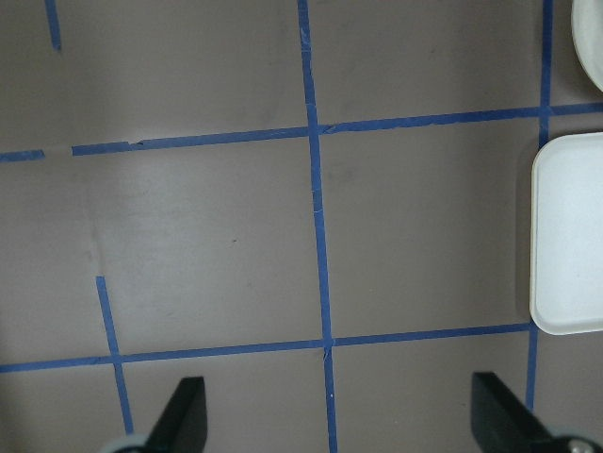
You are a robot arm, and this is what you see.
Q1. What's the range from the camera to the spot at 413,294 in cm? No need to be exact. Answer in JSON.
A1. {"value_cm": 50}

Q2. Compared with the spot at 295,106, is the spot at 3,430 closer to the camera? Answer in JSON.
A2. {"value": false}

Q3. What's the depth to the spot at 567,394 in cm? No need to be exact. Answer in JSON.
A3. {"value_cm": 53}

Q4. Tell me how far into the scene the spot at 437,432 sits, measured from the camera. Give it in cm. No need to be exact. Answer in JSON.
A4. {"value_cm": 54}

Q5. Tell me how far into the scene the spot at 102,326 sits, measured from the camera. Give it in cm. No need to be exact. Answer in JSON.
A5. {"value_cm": 50}

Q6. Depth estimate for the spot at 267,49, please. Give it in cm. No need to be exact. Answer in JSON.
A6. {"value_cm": 43}

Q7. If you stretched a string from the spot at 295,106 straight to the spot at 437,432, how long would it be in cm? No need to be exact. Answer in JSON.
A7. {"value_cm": 43}

